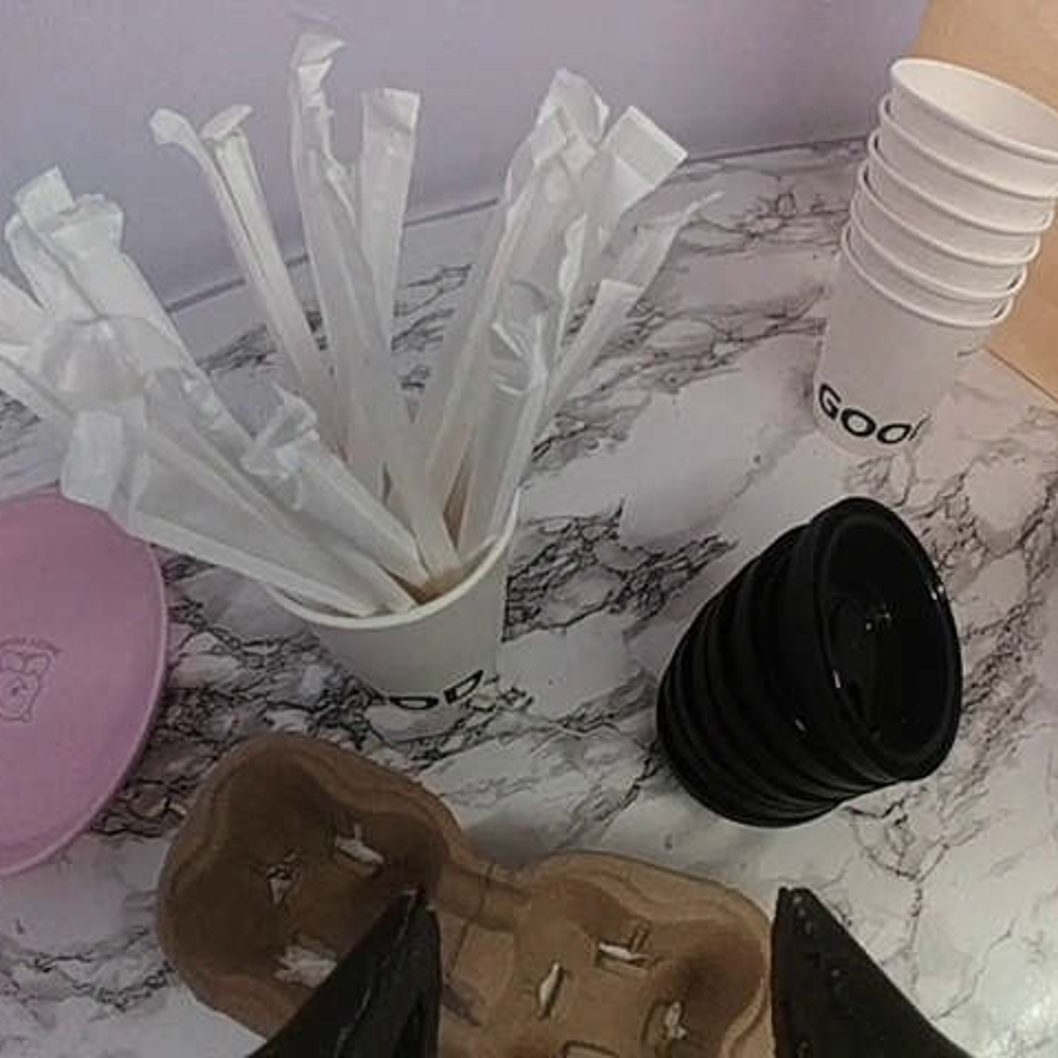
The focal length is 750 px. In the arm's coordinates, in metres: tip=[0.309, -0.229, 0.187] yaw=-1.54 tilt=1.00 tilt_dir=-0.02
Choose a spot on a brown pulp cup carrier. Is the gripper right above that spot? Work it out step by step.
Brown pulp cup carrier: at (580, 953)
Going straight down, the gripper lands at: (572, 952)
Gap right in the picture ≈ 0.003 m
Gap up in the picture ≈ 0.000 m
Picture right, in the arm's axes = (cos(yaw), sin(yaw)) = (cos(-1.54), sin(-1.54)) = (0.031, -1.000)
Picture up, in the arm's axes = (-sin(yaw), cos(yaw)) = (1.000, 0.031)
Move = gap right · picture right + gap up · picture up = 0.003 · (0.031, -1.000) + 0.000 · (1.000, 0.031) = (0.000, -0.003) m
Goal = tip + move = (0.309, -0.229) + (0.000, -0.003) = (0.309, -0.232) m
Length of the move = √(0.000² + (-0.003)²) = 0.003 m
Lined up (within 0.02 m)? 0.003 < 0.02, so yes
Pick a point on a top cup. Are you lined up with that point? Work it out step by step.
Top cup: at (1012, 155)
Going straight down, the gripper lands at: (572, 952)
Gap right in the picture ≈ 0.156 m
Gap up in the picture ≈ 0.233 m
Picture right, in the arm's axes = (cos(yaw), sin(yaw)) = (cos(-1.54), sin(-1.54)) = (0.031, -1.000)
Picture up, in the arm's axes = (-sin(yaw), cos(yaw)) = (1.000, 0.031)
Move = gap right · picture right + gap up · picture up = 0.156 · (0.031, -1.000) + 0.233 · (1.000, 0.031) = (0.238, -0.149) m
Goal = tip + move = (0.309, -0.229) + (0.238, -0.149) = (0.547, -0.378) m
Length of the move = √(0.238² + (-0.149)²) = 0.281 m
Lined up (within 0.02 m)? 0.281 ≥ 0.02, so no
